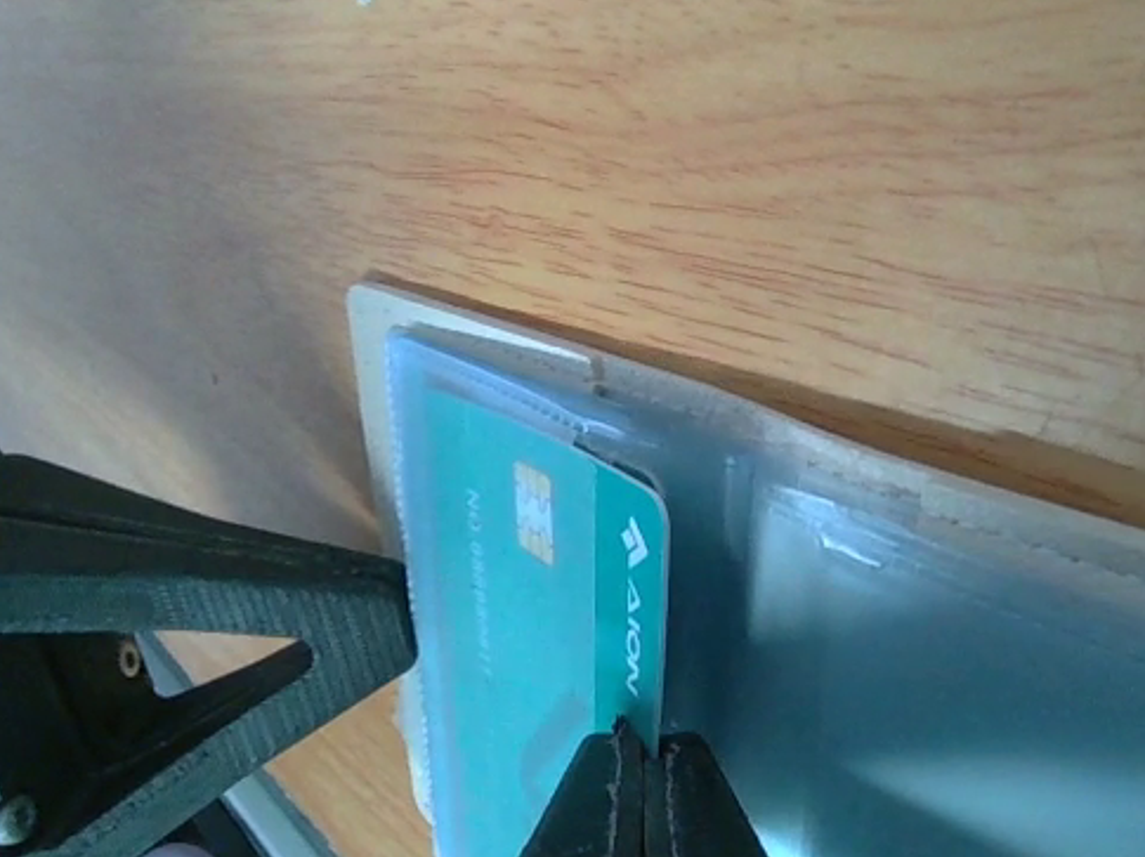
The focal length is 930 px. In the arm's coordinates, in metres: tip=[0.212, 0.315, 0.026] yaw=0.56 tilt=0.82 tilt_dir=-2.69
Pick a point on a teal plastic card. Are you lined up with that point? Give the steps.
Teal plastic card: at (541, 615)
Spot straight below the gripper: (730, 727)
Offset right in the picture ≈ -0.022 m
Offset up in the picture ≈ 0.008 m
Picture right, in the arm's axes = (cos(yaw), sin(yaw)) = (cos(0.56), sin(0.56)) = (0.847, 0.531)
Picture up, in the arm's axes = (-sin(yaw), cos(yaw)) = (-0.531, 0.847)
Move = offset right × picture right + offset up × picture up = -0.022 × (0.847, 0.531) + 0.008 × (-0.531, 0.847) = (-0.023, -0.005) m
Target = tip + move = (0.212, 0.315) + (-0.023, -0.005) = (0.189, 0.310) m
Distance to move = √((-0.023)² + (-0.005)²) = 0.024 m
Lined up (within 0.02 m)? 0.024 ≥ 0.02, so no
